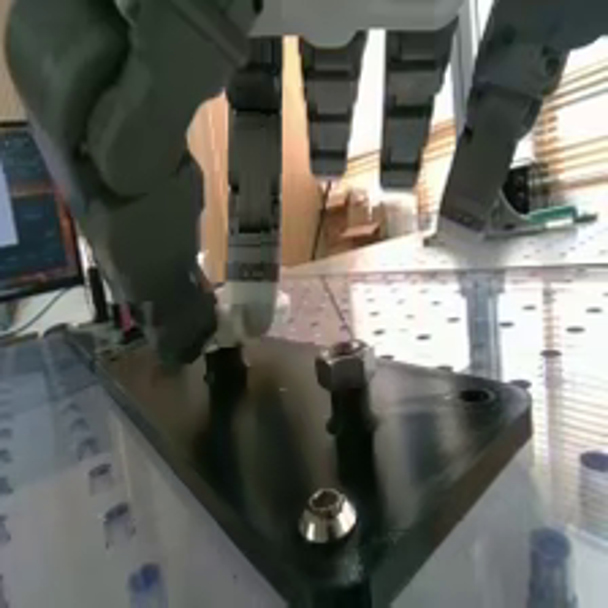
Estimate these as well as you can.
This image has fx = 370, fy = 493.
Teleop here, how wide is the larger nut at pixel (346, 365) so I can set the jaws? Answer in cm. Just about 1.2 cm.
